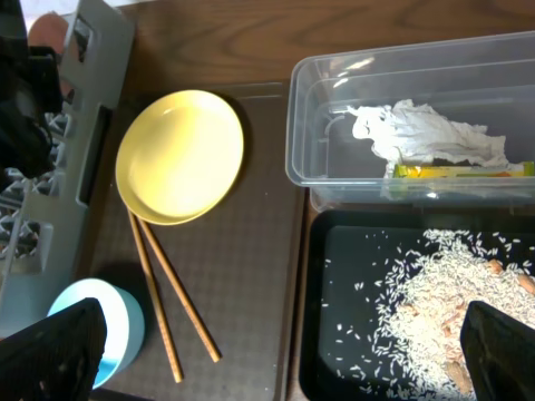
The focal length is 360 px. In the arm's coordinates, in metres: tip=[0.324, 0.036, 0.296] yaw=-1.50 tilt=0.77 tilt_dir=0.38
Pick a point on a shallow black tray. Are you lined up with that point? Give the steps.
Shallow black tray: pixel (340, 244)
Going straight down, the gripper lands at: (364, 316)
Gap right in the picture ≈ -0.021 m
Gap up in the picture ≈ 0.075 m
Picture right, in the arm's axes = (cos(yaw), sin(yaw)) = (cos(-1.50), sin(-1.50)) = (0.071, -0.997)
Picture up, in the arm's axes = (-sin(yaw), cos(yaw)) = (0.997, 0.071)
Move = gap right × picture right + gap up × picture up = -0.021 × (0.071, -0.997) + 0.075 × (0.997, 0.071) = (0.073, 0.026) m
Goal = tip + move = (0.324, 0.036) + (0.073, 0.026) = (0.397, 0.062) m
Distance to move = √(0.073² + 0.026²) = 0.077 m
Lined up (within 0.02 m)? 0.077 ≥ 0.02, so no
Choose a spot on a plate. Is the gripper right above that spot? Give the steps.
Plate: pixel (178, 159)
Going straight down, the gripper lands at: (364, 316)
Gap right in the picture ≈ -0.231 m
Gap up in the picture ≈ 0.198 m
Picture right, in the arm's axes = (cos(yaw), sin(yaw)) = (cos(-1.50), sin(-1.50)) = (0.071, -0.997)
Picture up, in the arm's axes = (-sin(yaw), cos(yaw)) = (0.997, 0.071)
Move = gap right × picture right + gap up × picture up = -0.231 × (0.071, -0.997) + 0.198 × (0.997, 0.071) = (0.181, 0.244) m
Goal = tip + move = (0.324, 0.036) + (0.181, 0.244) = (0.505, 0.280) m
Distance to move = √(0.181² + 0.244²) = 0.304 m
Lined up (within 0.02 m)? 0.304 ≥ 0.02, so no
